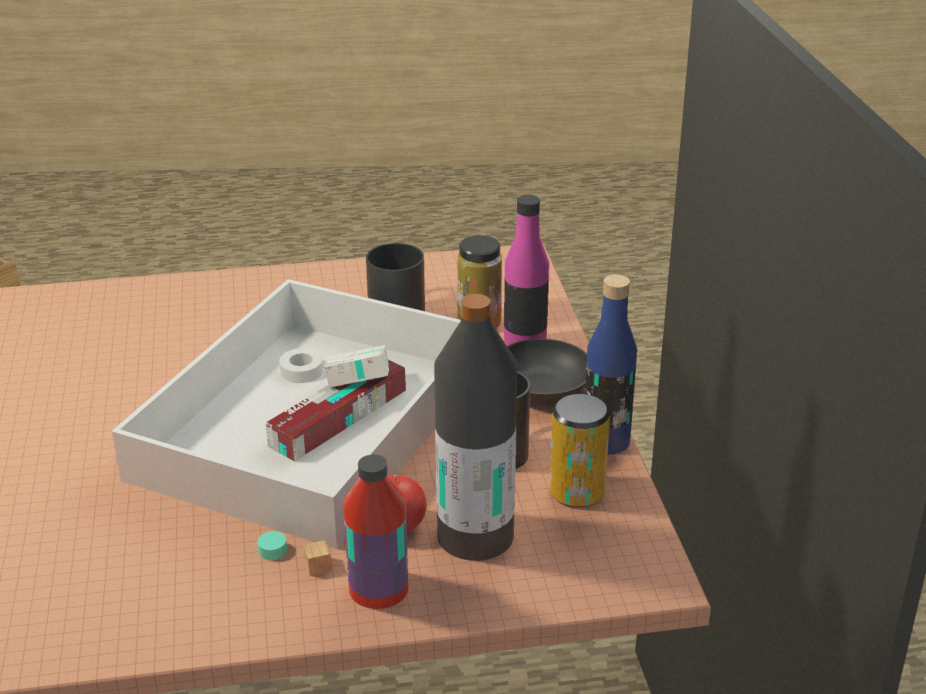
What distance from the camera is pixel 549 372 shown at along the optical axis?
1814mm

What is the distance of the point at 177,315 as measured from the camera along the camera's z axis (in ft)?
6.409

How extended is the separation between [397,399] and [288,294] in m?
0.248

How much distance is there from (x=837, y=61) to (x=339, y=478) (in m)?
3.376

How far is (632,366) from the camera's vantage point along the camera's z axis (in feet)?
5.277

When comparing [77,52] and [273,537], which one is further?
[77,52]

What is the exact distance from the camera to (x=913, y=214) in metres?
1.362

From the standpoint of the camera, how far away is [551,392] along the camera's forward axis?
1718 millimetres

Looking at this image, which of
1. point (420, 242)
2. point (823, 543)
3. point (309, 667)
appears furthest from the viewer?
point (420, 242)

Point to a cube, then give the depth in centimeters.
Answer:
[317,557], 147.1 centimeters

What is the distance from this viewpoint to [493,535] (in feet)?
4.877

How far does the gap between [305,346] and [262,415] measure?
170 mm

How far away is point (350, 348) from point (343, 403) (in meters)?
0.193

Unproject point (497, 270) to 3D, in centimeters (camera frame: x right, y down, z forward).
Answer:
(4.8, -10.7, 186.0)

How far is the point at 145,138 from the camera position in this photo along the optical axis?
14.967 ft

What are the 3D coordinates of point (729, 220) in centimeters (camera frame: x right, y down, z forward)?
(37.9, -18.0, 190.5)

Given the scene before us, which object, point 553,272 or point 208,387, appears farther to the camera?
point 553,272

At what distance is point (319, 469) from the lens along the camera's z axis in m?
1.638
